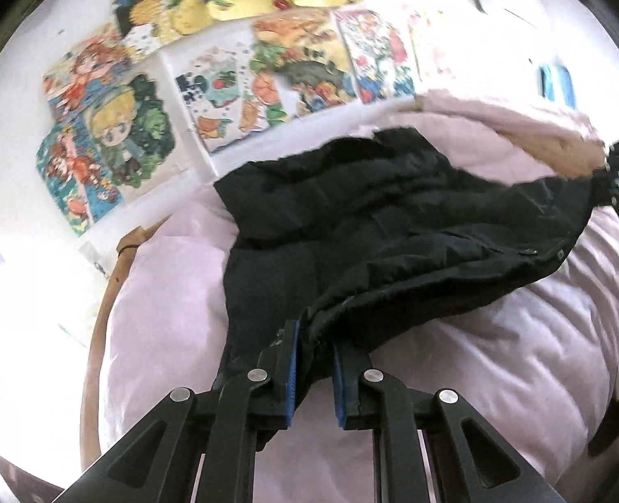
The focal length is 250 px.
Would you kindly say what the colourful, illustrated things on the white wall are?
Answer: Pictures or posters
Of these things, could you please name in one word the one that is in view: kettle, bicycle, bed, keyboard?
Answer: Bed
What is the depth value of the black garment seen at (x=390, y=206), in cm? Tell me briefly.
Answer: Estimated at 38.4 centimeters.
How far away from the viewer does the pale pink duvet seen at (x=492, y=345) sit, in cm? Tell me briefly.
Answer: 16.0 centimeters or so.
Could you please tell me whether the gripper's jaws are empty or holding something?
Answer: Holding something
